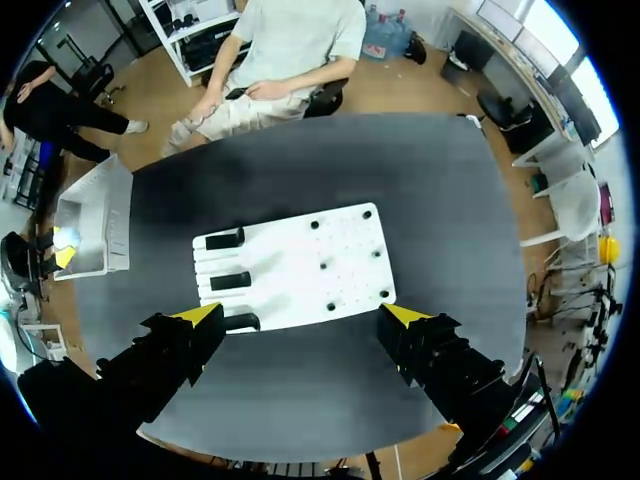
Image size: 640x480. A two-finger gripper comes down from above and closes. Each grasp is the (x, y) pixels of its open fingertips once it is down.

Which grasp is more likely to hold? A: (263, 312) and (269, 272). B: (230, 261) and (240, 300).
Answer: B

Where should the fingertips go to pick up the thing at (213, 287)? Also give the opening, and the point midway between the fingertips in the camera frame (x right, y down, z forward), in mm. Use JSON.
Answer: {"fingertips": [[232, 267], [237, 295]], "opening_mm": 42, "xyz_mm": [-107, 70, 291]}

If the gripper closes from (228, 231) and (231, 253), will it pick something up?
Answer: Yes

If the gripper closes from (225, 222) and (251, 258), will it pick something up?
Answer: Yes

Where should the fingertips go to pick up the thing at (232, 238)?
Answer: [[227, 228], [230, 255]]

